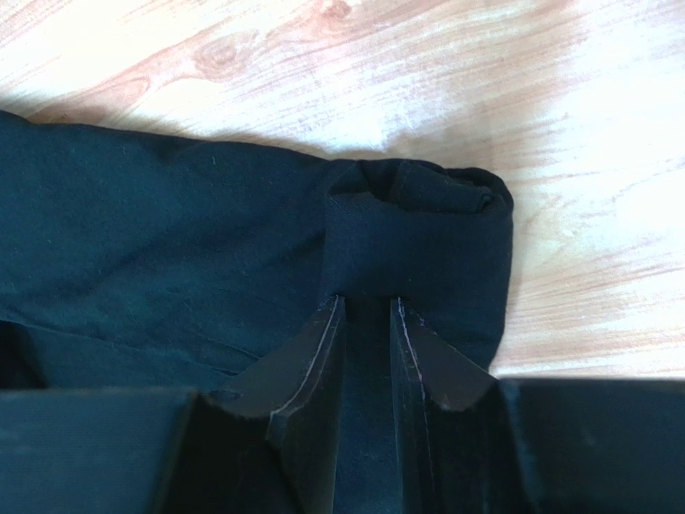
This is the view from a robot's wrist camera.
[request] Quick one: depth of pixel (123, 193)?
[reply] 7.5 inches
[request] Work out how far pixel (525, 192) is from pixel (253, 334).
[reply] 4.9 inches
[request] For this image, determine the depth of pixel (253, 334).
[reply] 7.9 inches
